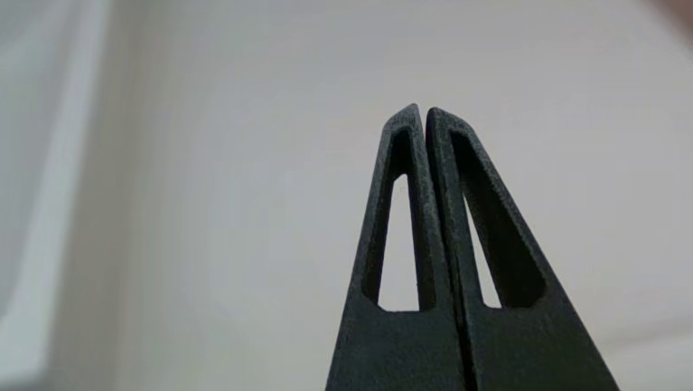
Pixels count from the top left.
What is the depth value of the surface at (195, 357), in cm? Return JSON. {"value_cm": 25.5}
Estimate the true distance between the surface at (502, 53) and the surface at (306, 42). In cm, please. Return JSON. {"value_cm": 13.2}
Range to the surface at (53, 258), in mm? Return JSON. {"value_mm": 214}
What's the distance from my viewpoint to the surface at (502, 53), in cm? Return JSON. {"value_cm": 37.8}
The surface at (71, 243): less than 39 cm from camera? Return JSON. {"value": true}
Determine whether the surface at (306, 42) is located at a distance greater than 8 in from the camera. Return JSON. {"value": true}
